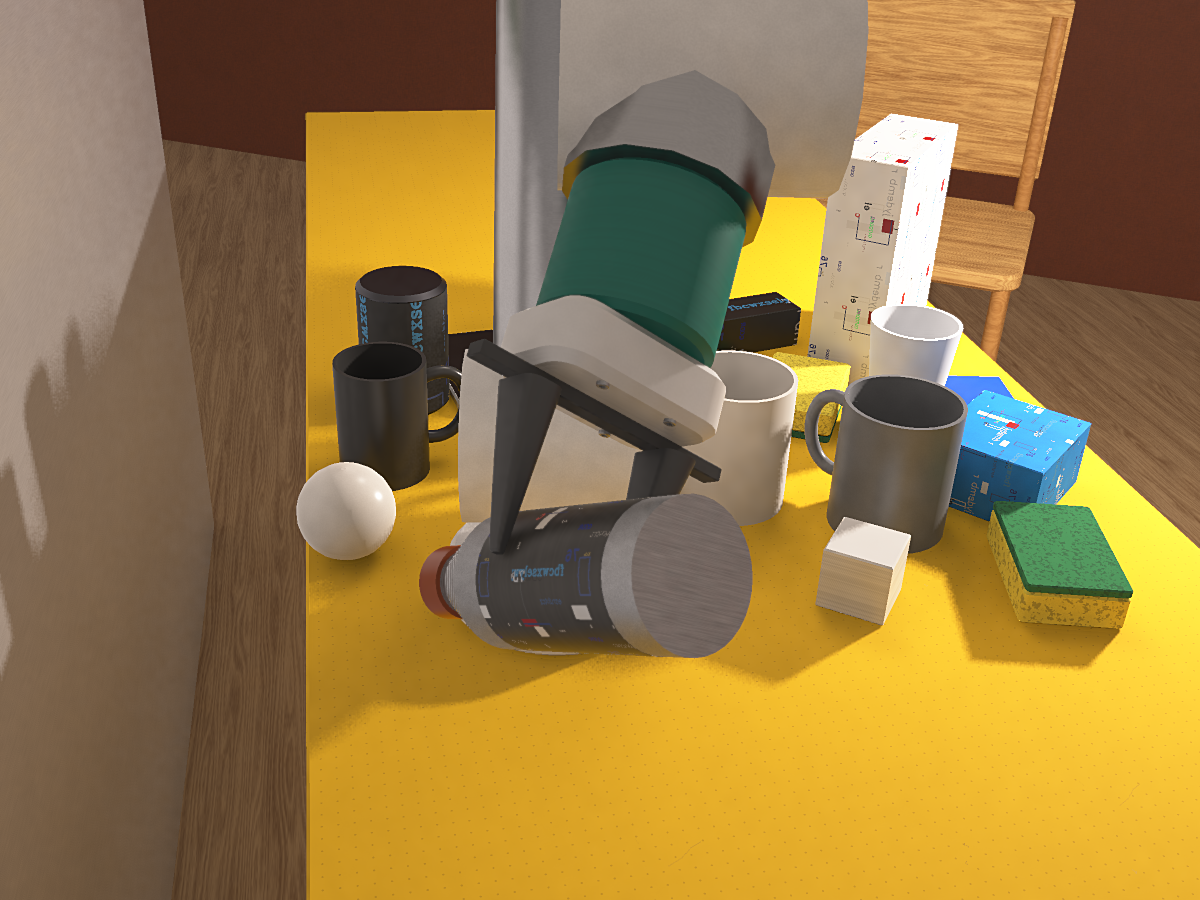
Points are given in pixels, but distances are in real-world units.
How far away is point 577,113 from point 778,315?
713 millimetres

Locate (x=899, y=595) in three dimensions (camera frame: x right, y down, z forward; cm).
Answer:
(20.3, 9.9, 85.0)

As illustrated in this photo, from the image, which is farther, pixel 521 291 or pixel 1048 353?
pixel 1048 353

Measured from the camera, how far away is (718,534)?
16.06 inches

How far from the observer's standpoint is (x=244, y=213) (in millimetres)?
3628

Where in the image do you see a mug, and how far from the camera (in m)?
[388, 410], 0.910 m

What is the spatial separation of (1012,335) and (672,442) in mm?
2761

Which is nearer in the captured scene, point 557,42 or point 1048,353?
point 557,42

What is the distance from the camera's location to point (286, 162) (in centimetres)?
407.4

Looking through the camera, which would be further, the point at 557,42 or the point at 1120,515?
the point at 1120,515

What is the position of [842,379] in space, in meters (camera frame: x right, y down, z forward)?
(0.209, -0.061, 1.077)

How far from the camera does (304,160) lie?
4087 mm

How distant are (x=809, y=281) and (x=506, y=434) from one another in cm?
95.5

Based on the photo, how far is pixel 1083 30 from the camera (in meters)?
3.109

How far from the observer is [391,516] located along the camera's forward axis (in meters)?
0.847

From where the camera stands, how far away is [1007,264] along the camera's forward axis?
2.173 metres

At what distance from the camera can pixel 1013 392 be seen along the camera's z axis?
113.1 cm

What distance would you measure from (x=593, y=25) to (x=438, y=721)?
0.415 metres
